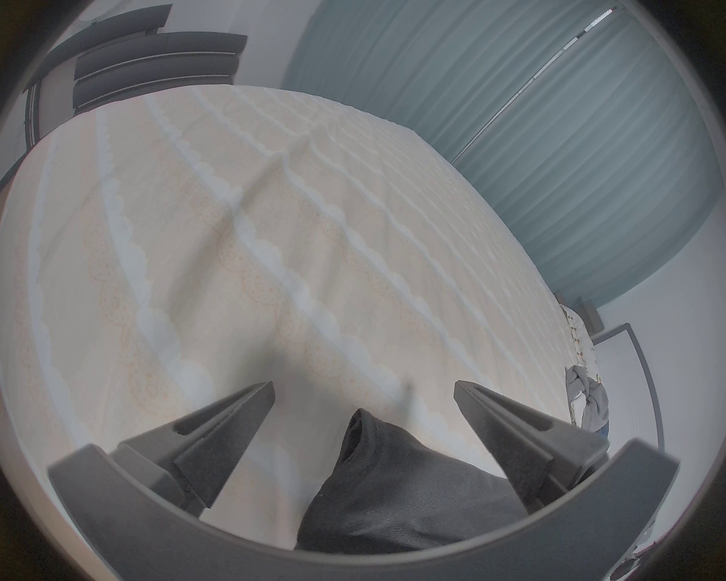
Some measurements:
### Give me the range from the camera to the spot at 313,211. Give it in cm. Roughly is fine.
The range from the camera to the spot at 313,211 is 16cm.

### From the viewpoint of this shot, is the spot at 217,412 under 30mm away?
Nope

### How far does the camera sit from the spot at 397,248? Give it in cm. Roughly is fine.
The camera sees the spot at 397,248 at a depth of 20cm.

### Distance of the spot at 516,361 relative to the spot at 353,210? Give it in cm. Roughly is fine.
The straight-line distance between the spot at 353,210 and the spot at 516,361 is 30cm.

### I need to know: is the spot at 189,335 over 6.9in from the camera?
Nope

